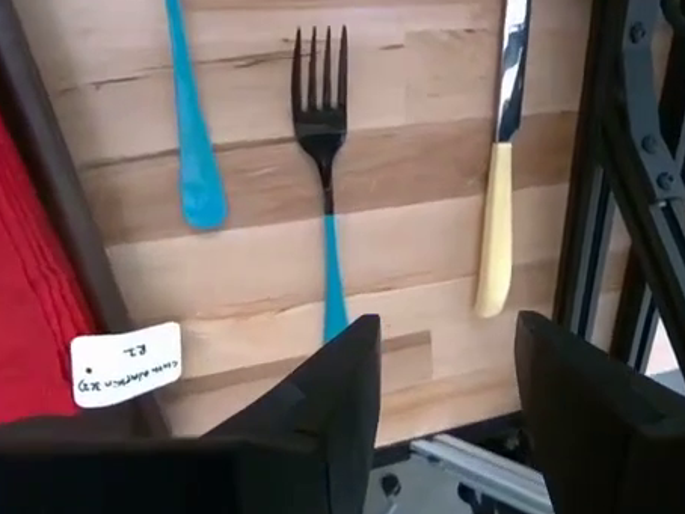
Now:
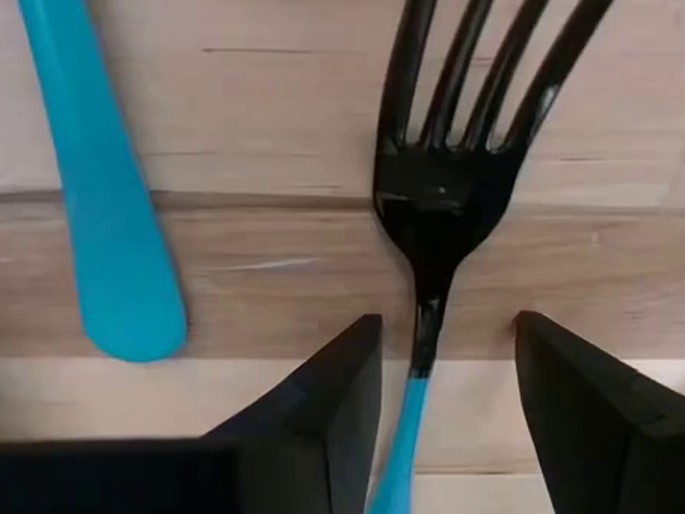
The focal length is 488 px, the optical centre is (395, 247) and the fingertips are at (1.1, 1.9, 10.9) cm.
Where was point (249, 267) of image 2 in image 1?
[250, 175]
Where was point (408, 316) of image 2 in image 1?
[318, 191]
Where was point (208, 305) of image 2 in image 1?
[235, 197]
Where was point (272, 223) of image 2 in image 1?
[257, 153]
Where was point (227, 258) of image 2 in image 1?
[241, 172]
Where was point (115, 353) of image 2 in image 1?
[195, 226]
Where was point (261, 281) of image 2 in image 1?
[256, 182]
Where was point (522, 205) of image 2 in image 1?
[352, 131]
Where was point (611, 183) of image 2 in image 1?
[382, 116]
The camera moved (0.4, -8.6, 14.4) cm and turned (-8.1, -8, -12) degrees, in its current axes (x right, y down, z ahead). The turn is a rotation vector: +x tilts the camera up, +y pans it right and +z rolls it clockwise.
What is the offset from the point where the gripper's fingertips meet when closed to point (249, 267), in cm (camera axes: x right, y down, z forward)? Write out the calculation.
In image 1: (250, 175)
Lens distortion: small
With the camera's turn undone = (250, 175) rotated by (8.1, 8, 12) degrees = (343, 84)
Shift in y = 84 - 267 = -183 px
Pixels from centre = 84 - 247 = -163 px
Depth = (focal length * move down - pixels from centre * move ahead) / shift = (488 * (-8.6) - (-163) * 14.4) / (-183) = (-4196.8 - (-2347.2)) / (-183) = -1849.6 / (-183) = 10.1 cm
Right of the camera = (x - centre x) * depth / focal length = (249 - 395) * 10.1 / 488 = -3.0 cm
Down from the camera = (y - centre y) * depth / focal length = (267 - 247) * 10.1 / 488 = 0.4 cm
Offset = (right, down, depth) - fingertips = (-3.0, 0.4, 10.1) - (1.1, 1.9, 10.9) = (-4.1, -1.5, -0.8) cm
Is that point where the fingertips would close? maybe
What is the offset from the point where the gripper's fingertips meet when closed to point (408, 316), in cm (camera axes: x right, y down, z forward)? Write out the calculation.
In image 1: (318, 191)
Lens distortion: small
With the camera's turn undone = (318, 191) rotated by (8.1, 8, 12) degrees = (406, 113)
Shift in y = 113 - 316 = -203 px
Pixels from centre = 113 - 247 = -134 px
Depth = (focal length * move down - pixels from centre * move ahead) / shift = (488 * (-8.6) - (-134) * 14.4) / (-203) = (-4196.8 - (-1929.6)) / (-203) = -2267.2 / (-203) = 11.2 cm
Right of the camera = (x - centre x) * depth / focal length = (408 - 395) * 11.2 / 488 = 0.3 cm
Down from the camera = (y - centre y) * depth / focal length = (316 - 247) * 11.2 / 488 = 1.6 cm
Offset = (right, down, depth) - fingertips = (0.3, 1.6, 11.2) - (1.1, 1.9, 10.9) = (-0.8, -0.3, 0.3) cm
Is that point where the fingertips would close? yes
